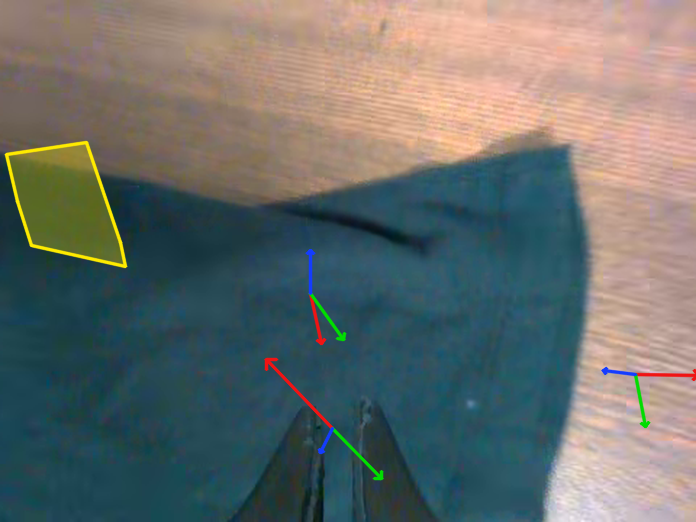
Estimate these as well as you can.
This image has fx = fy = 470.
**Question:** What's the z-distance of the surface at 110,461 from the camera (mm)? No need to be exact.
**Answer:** 189 mm

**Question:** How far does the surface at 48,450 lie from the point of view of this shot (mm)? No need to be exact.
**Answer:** 191 mm

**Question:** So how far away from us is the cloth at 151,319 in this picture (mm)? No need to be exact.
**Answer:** 196 mm

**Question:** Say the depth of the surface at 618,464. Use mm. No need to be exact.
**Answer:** 182 mm

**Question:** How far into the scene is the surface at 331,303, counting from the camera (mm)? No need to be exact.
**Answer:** 194 mm

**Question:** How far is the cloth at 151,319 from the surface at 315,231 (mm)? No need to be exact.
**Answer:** 80 mm

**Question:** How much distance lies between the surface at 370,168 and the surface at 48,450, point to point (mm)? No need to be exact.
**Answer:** 181 mm

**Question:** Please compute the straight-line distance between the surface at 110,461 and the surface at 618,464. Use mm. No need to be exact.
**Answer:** 200 mm

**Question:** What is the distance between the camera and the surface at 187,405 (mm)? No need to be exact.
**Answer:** 191 mm

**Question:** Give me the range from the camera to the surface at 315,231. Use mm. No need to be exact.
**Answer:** 198 mm

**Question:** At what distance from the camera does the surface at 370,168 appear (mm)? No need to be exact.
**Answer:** 201 mm

